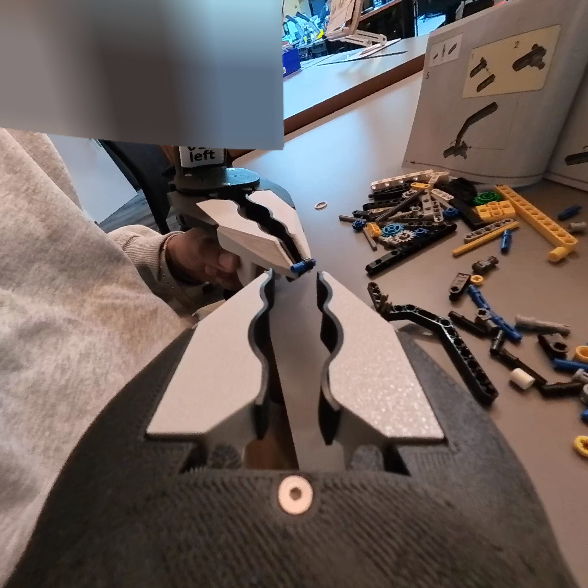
From the lens, the spot at x=127, y=311 is about 8.8 in away.
From the lens, the spot at x=299, y=355 is about 8.3 in away.
The camera sees the spot at x=294, y=64 at a depth of 69.7 in.
In this image, the depth of the spot at x=456, y=330 is roughly 6.7 in.
Depth-wise, of the spot at x=0, y=411 and the spot at x=107, y=356, the nearer is the spot at x=0, y=411.
